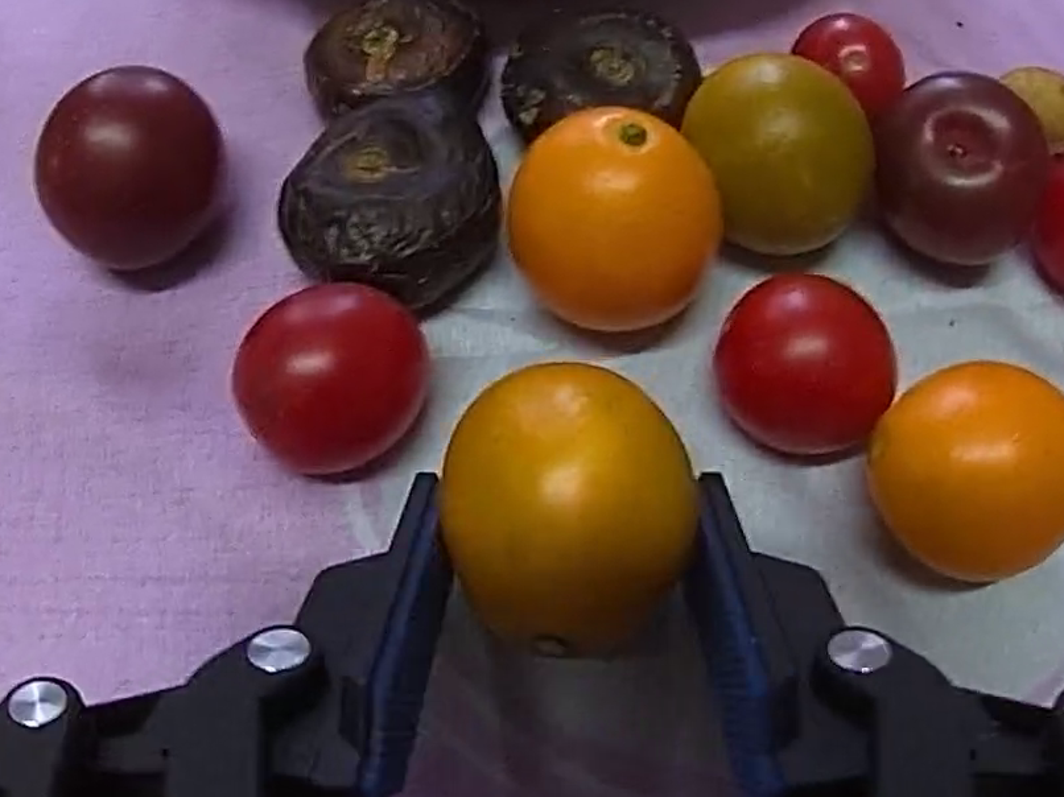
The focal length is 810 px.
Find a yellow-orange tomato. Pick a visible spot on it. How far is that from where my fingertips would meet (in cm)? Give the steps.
Where the fingertips would meet: pixel (563, 511), depth ≈ 13.1 cm
Yellow-orange tomato: pixel (568, 503), depth ≈ 9.6 cm
Forward = object depth - fingertip depth = 9.6 - 13.1 = -3.5 cm
Right of the fingertips ≈ 0.1 cm
Down from the fingertips ≈ -1.0 cm
Distance = sqrt(forward^2 + right^2 + down^2) = sqrt((-3.5)^2 + 0.1^2 + (-1.0)^2) = 3.6 cm
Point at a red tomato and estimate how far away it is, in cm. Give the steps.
Position in the image: (330, 375)
Edges: (257, 443), (410, 312)
Apparent size = sqrt((410 - 257)^2 + (443 - 312)^2) = 201 px
True size ≈ 3.2 cm
Depth = focal length * true size / apparent size = 810 * 3.2 / 201 = 12.9 cm
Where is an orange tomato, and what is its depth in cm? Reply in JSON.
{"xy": [981, 467], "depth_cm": 10.4}
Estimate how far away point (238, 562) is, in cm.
12.3
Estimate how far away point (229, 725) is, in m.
0.06
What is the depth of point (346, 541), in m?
0.12
